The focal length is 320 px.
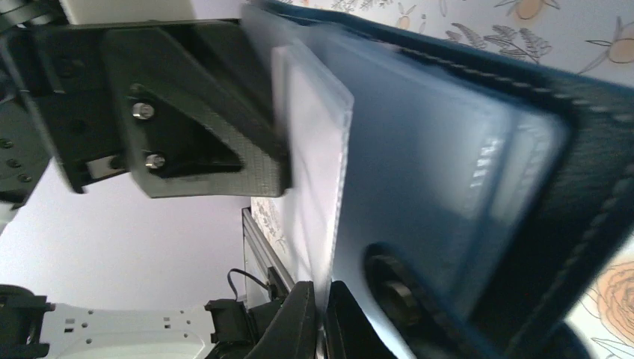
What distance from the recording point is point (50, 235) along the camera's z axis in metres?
0.608

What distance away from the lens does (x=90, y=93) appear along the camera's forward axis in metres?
0.123

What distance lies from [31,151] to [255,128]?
0.173 metres

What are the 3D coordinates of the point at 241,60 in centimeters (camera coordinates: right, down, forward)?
(-2.9, -4.5, 11.9)

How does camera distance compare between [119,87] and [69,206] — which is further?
[69,206]

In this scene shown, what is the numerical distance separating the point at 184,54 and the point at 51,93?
0.185ft

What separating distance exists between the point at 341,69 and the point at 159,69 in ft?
0.192

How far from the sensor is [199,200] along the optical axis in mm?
723

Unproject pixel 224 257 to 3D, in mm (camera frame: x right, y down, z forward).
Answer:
(-239, 192, 816)

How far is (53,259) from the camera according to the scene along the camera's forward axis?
2.059 feet

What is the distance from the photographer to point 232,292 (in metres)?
0.872

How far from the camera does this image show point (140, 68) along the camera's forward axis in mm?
106

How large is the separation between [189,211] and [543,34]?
710mm

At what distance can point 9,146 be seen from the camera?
0.179m

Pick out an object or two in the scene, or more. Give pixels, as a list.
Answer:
- white card (310, 149)

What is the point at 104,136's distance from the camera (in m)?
0.134

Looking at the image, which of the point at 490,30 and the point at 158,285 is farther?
the point at 158,285

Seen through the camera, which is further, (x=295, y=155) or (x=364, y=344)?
(x=295, y=155)
